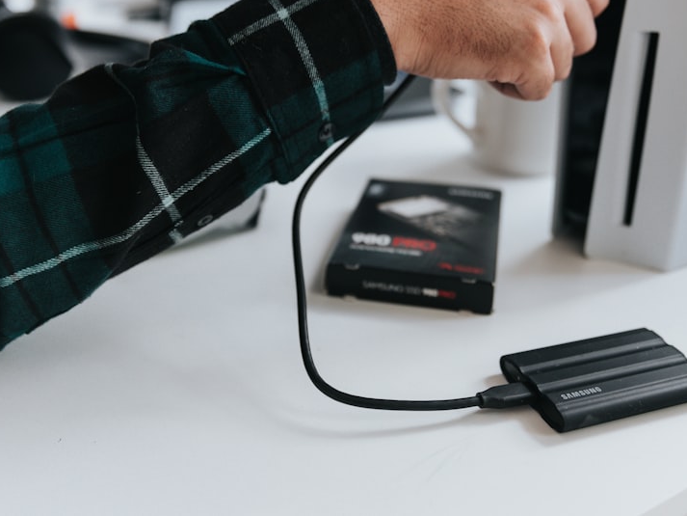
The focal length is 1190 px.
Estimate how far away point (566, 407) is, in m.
0.618
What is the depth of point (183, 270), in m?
0.772
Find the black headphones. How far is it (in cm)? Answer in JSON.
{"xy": [27, 47], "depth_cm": 107.1}
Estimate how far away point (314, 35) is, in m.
0.667
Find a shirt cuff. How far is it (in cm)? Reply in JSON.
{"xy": [310, 59], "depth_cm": 66.7}
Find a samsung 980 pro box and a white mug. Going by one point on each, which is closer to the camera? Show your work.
Samsung 980 pro box: at (419, 247), depth ≈ 75.3 cm
White mug: at (504, 126), depth ≈ 92.9 cm
Depths: 75.3 < 92.9
Closer to the camera: samsung 980 pro box
